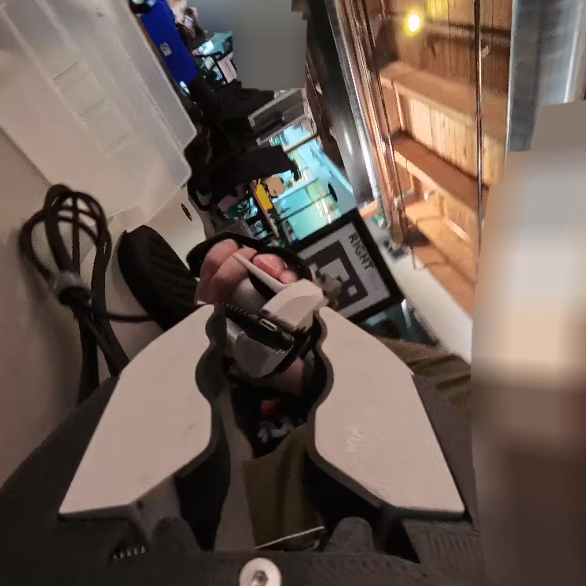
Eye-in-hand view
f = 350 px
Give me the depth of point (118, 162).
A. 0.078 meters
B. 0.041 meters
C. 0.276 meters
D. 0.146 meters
C. 0.276 meters
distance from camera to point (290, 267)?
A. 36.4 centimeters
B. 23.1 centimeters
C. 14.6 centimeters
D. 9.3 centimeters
B. 23.1 centimeters
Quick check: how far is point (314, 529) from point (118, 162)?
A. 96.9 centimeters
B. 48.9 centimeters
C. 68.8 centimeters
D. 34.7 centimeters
D. 34.7 centimeters
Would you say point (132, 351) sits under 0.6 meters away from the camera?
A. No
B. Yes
B. Yes
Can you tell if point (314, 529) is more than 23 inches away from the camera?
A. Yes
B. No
B. No
